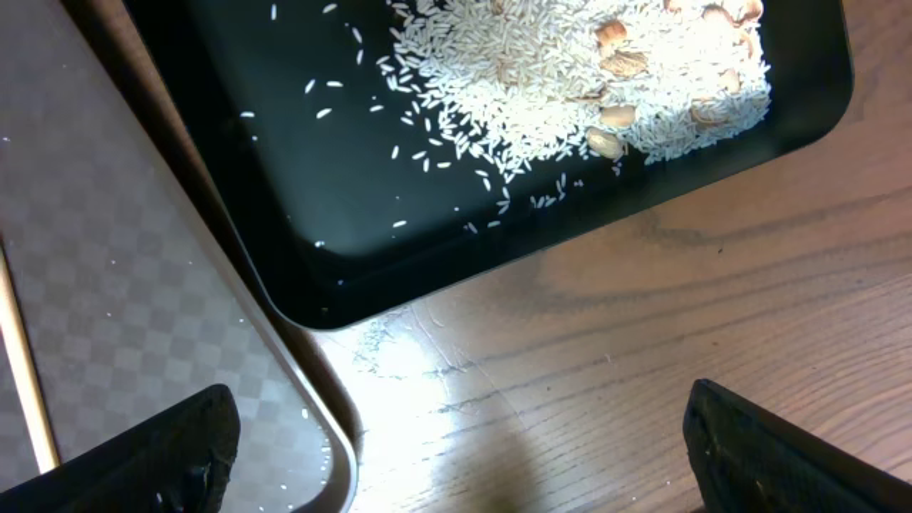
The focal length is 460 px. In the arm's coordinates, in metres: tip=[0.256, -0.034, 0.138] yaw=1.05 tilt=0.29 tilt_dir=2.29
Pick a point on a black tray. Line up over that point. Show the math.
Black tray: pixel (311, 184)
Spot straight below the gripper: (428, 292)
Error right in the picture: about -0.056 m
Error up in the picture: about 0.047 m
Picture right, in the arm's axes = (cos(yaw), sin(yaw)) = (cos(1.05), sin(1.05)) = (0.498, 0.867)
Picture up, in the arm's axes = (-sin(yaw), cos(yaw)) = (-0.867, 0.498)
Move = error right * picture right + error up * picture up = -0.056 * (0.498, 0.867) + 0.047 * (-0.867, 0.498) = (-0.069, -0.025) m
Target = tip + move = (0.256, -0.034) + (-0.069, -0.025) = (0.187, -0.059) m
Distance to move = sqrt((-0.069)^2 + (-0.025)^2) = 0.073 m
Lined up to begin with (within 0.02 m)? 0.073 >= 0.02, so no
